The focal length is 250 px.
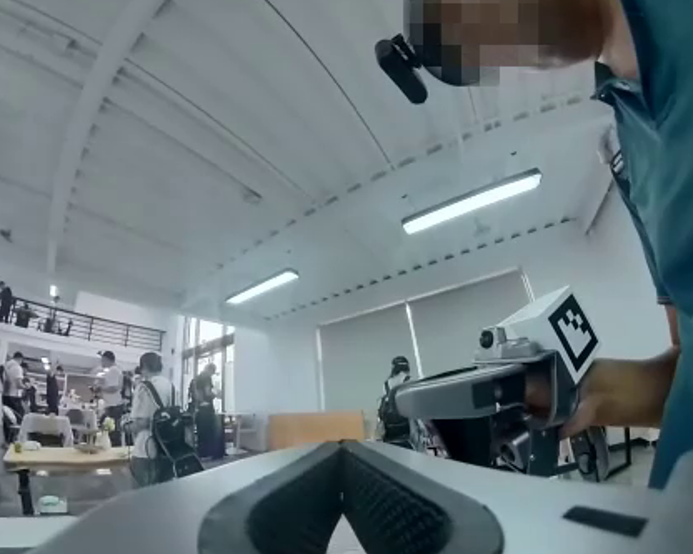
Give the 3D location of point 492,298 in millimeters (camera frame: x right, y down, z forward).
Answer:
(1976, 253, 3167)

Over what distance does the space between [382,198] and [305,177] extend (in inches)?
27.60

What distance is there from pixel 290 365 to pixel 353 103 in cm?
407.6

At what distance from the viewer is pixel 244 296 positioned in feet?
9.482

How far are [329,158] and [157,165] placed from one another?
4.201 feet

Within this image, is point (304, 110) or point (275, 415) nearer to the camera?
point (304, 110)

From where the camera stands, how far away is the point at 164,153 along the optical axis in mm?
1483

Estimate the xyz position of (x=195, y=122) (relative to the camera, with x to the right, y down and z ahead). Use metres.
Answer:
(-0.936, -1.021, 1.360)

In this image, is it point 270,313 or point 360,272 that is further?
point 270,313

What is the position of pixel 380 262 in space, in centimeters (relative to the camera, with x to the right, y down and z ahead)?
(45.1, -20.2, 333.4)

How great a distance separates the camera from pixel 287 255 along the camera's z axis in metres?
2.905

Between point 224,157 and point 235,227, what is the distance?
816 millimetres

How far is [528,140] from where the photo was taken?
1663 mm

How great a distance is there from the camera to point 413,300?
3.692 m

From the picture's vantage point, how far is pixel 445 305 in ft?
11.360

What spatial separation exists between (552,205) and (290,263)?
10.519 ft

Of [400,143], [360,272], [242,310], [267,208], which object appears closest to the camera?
[400,143]

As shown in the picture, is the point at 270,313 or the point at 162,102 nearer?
the point at 162,102

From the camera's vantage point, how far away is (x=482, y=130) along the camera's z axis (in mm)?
1670

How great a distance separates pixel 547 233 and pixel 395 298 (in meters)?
2.306

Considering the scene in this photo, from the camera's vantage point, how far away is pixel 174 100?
3.916ft

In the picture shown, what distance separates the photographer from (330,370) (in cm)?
400.8

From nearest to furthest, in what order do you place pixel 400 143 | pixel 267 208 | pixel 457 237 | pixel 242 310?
1. pixel 400 143
2. pixel 267 208
3. pixel 457 237
4. pixel 242 310
